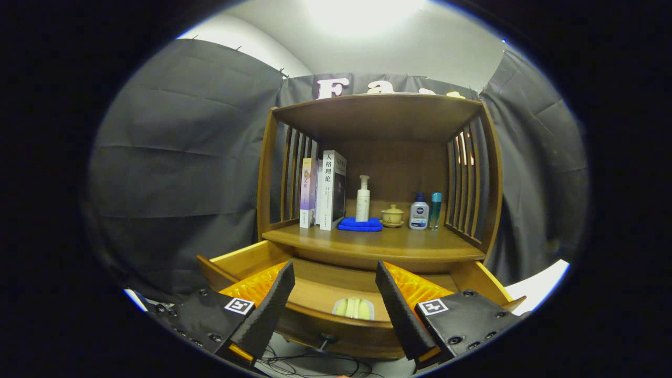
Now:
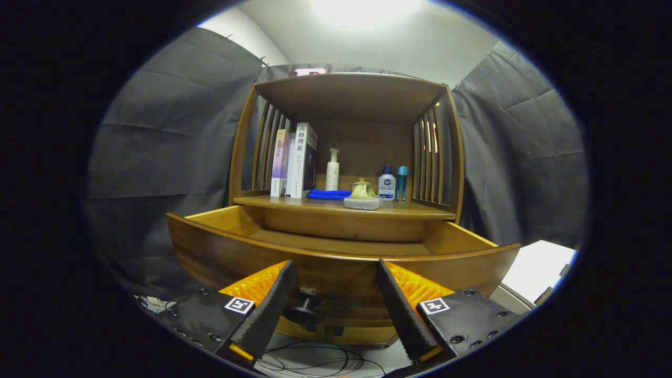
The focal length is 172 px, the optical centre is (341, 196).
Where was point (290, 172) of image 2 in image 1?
[319, 204]
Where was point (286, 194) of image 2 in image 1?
[316, 224]
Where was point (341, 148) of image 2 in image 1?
[372, 173]
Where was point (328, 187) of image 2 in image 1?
[359, 216]
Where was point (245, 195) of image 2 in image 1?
[274, 227]
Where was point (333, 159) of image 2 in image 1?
[363, 187]
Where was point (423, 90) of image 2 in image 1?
[457, 108]
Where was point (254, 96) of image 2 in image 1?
[274, 123]
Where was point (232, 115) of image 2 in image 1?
[259, 133]
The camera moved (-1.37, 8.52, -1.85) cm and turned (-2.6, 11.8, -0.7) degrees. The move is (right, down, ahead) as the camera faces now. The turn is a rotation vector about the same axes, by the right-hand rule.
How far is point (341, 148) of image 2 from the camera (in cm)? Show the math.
Same point in image 1: (372, 173)
Lens distortion: too large to triangulate
Depth ≈ 68.8 cm
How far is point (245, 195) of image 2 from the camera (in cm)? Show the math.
Same point in image 1: (274, 227)
Lens distortion: too large to triangulate
Depth ≈ 43.4 cm
